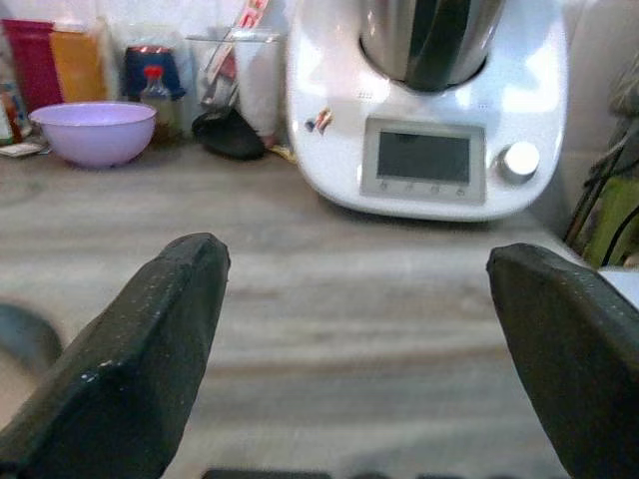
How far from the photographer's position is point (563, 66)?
0.419 meters

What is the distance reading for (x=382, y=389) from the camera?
21.8 centimetres

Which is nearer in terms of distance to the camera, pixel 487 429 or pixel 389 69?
pixel 487 429

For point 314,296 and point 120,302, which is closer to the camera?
point 120,302

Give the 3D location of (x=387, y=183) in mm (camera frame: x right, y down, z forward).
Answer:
(67, -49, 392)

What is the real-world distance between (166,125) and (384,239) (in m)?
0.406

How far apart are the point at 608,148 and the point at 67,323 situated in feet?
2.487

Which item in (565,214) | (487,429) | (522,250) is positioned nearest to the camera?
(522,250)

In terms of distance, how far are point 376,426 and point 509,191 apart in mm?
279

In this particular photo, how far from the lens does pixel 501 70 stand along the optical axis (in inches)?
16.67

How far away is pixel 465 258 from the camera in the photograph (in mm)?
355

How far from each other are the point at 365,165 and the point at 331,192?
43 mm

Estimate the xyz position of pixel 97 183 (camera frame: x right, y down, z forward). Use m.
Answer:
(-0.256, -0.059, 0.467)

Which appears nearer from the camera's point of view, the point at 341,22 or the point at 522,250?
the point at 522,250

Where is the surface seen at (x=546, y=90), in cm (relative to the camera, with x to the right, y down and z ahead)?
(23.5, -14.7, 41.3)

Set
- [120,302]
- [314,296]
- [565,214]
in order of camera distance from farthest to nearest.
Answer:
[565,214] → [314,296] → [120,302]

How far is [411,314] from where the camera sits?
0.278 m

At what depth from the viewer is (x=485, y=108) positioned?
411 millimetres

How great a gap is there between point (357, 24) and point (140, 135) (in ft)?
0.971

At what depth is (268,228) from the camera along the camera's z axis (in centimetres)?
38.7

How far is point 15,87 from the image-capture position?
1.862 ft

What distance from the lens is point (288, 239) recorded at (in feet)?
1.202

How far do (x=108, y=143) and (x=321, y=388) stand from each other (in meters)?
0.414
